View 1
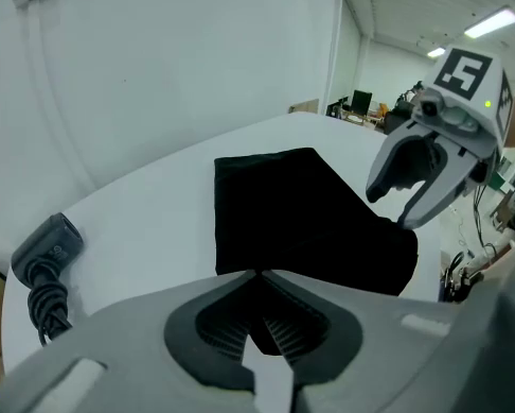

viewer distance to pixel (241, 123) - 63.9 cm.
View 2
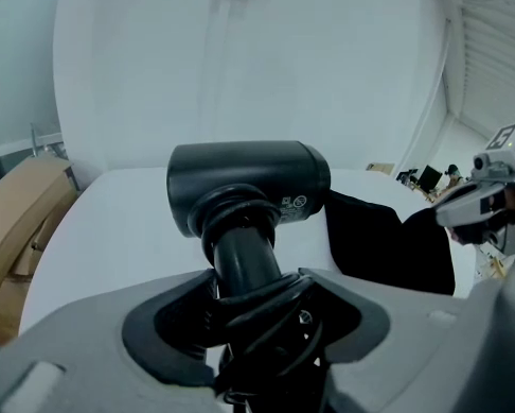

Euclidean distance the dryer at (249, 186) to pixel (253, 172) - 1.1 cm.
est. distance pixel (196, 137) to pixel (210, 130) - 4.1 cm.
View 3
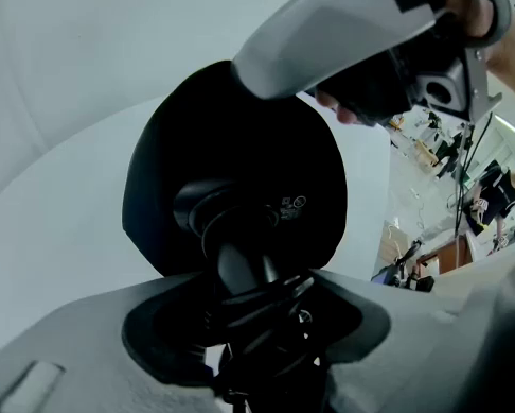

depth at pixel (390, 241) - 138.4 cm.
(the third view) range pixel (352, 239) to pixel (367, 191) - 12.2 cm.
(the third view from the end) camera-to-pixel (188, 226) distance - 23.2 cm.
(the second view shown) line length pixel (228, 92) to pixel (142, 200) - 32.5 cm.
